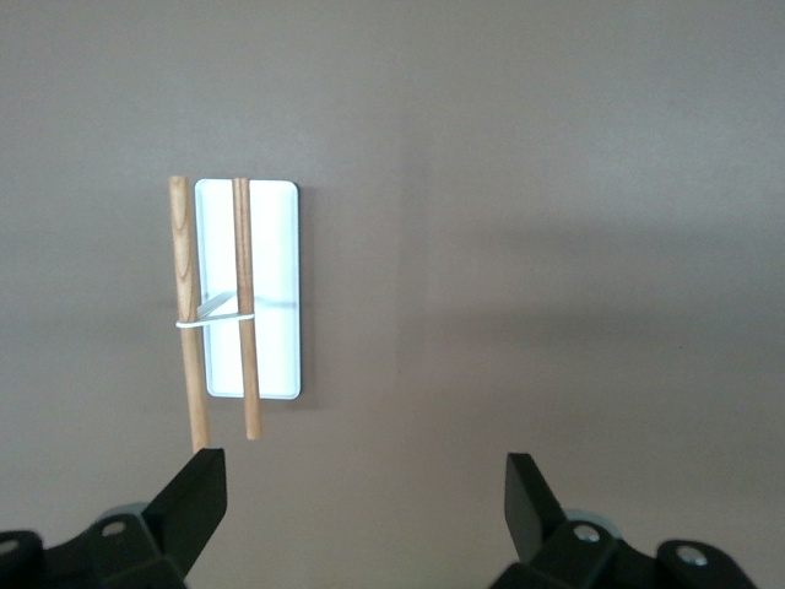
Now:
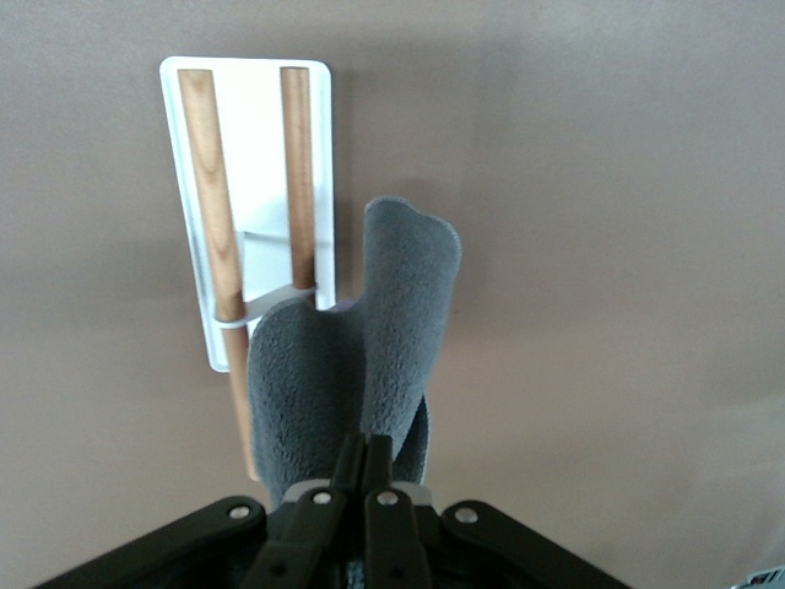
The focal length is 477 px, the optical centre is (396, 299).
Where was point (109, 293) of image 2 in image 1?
[149, 327]
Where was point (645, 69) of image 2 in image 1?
[536, 186]
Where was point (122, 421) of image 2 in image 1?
[142, 429]
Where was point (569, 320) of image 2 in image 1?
[505, 392]
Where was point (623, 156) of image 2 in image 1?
[530, 251]
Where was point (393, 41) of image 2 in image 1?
[340, 169]
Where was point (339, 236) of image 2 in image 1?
[304, 300]
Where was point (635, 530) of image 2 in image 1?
out of view
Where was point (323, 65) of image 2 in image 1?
[291, 184]
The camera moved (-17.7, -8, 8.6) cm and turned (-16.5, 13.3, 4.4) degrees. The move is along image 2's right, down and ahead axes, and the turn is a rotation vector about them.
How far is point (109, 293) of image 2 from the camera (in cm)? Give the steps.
Same point in image 1: (149, 327)
Lens distortion: small
Without the rotation = (149, 327) rotated by (16.5, -13.3, -4.4) degrees = (-24, 208)
Disparity in x = -24 - 109 = -133 px
Pixels from centre = -24 - 396 = -420 px
Depth = (focal length * move right - pixels from centre * move ahead) / disparity = (477 * (-17.7) - (-420) * 8.6) / (-133) = (-8442.9 - (-3612)) / (-133) = -4830.9 / (-133) = 36.3 cm
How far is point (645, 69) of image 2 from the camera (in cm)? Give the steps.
Same point in image 1: (536, 186)
Lens distortion: small
Without the rotation = (536, 186) rotated by (16.5, -13.3, -4.4) degrees = (415, 26)
Disparity in x = 415 - 645 = -230 px
Pixels from centre = 415 - 396 = 19 px
Depth = (focal length * move right - pixels from centre * move ahead) / disparity = (477 * (-17.7) - 19 * 8.6) / (-230) = (-8442.9 - 163.4) / (-230) = -8606.3 / (-230) = 37.4 cm
